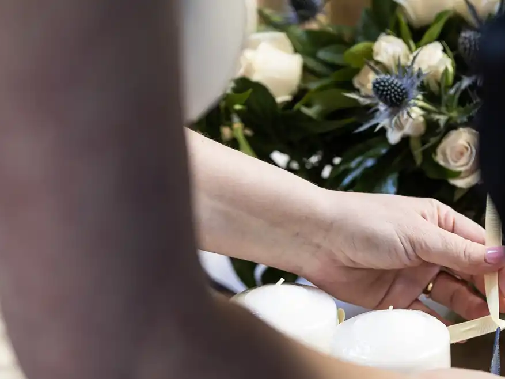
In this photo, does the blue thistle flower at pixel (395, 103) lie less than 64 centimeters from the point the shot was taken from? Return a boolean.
False
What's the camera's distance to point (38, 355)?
Maybe 62.6 centimeters.
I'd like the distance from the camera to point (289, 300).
Around 95.3 centimeters.
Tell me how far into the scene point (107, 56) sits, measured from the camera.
Roughly 58.9 centimeters from the viewpoint.
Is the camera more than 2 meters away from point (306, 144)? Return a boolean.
False
